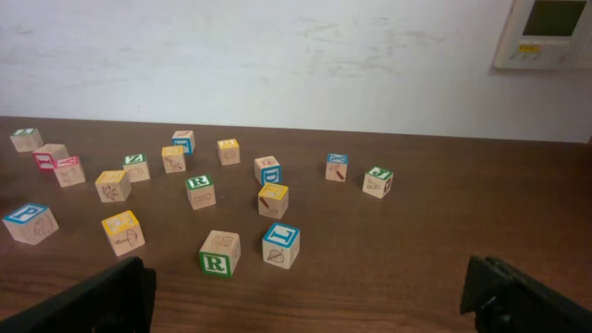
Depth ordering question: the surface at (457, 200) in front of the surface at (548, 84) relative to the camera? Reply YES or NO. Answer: YES.
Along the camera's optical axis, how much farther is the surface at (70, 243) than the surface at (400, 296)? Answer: The surface at (70, 243) sits 4.7 cm further back.
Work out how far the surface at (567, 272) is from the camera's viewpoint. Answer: Around 31.6 cm.
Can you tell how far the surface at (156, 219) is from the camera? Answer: That's 37.0 cm.
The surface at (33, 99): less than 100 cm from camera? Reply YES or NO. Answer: YES.
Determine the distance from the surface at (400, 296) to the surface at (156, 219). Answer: roughly 29.1 cm
